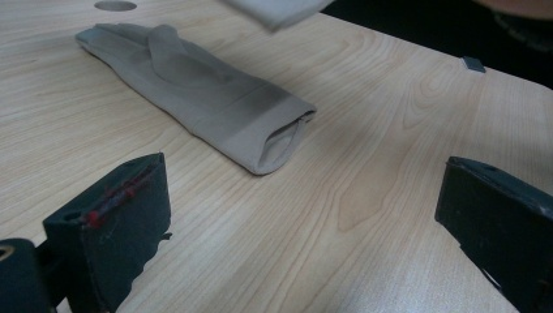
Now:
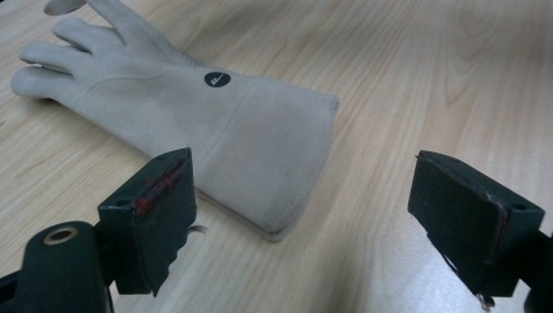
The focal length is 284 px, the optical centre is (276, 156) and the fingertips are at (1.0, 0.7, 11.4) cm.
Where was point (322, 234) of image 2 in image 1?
[295, 181]
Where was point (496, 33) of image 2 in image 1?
[443, 99]
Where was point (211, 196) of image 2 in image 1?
[205, 140]
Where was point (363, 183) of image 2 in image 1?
[333, 158]
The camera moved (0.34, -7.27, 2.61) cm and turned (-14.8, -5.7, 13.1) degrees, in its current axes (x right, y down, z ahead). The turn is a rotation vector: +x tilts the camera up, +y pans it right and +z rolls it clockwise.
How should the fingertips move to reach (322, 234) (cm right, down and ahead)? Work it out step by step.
Match in image 1: (295, 181)
Lens distortion: small
With the camera's turn undone = (295, 181) rotated by (14.8, 5.7, -13.1) degrees = (321, 99)
Disparity in y = 99 - 234 = -135 px
Pixels from centre = 99 - 156 = -57 px
Depth = (focal length * move down - pixels from centre * move ahead) / disparity = (284 * (-7.27) - (-57) * 2.61) / (-135) = (-2064.68 - (-148.77)) / (-135) = -1915.91 / (-135) = 14.2 cm
Right of the camera = (x - centre x) * depth / focal length = (322 - 276) * 14.2 / 284 = 2.3 cm
Down from the camera = (y - centre y) * depth / focal length = (234 - 156) * 14.2 / 284 = 3.9 cm
Offset = (right, down, depth) - fingertips = (2.3, 3.9, 14.2) - (1.0, 0.7, 11.4) = (1.3, 3.2, 2.8) cm
Between the fingers? no
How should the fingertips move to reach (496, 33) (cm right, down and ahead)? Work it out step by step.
Match in image 1: (443, 99)
Lens distortion: small
With the camera's turn undone = (443, 99) rotated by (14.8, 5.7, -13.1) degrees = (476, -39)
Disparity in y = -39 - 33 = -72 px
Pixels from centre = -39 - 156 = -195 px
Depth = (focal length * move down - pixels from centre * move ahead) / disparity = (284 * (-7.27) - (-195) * 2.61) / (-72) = (-2064.68 - (-508.95)) / (-72) = -1555.73 / (-72) = 21.6 cm
Right of the camera ~ 16.9 cm
Down from the camera ~ -9.5 cm
Offset = (right, down, depth) - fingertips = (16.9, -9.5, 21.6) - (1.0, 0.7, 11.4) = (15.9, -10.2, 10.2) cm
Between the fingers? no
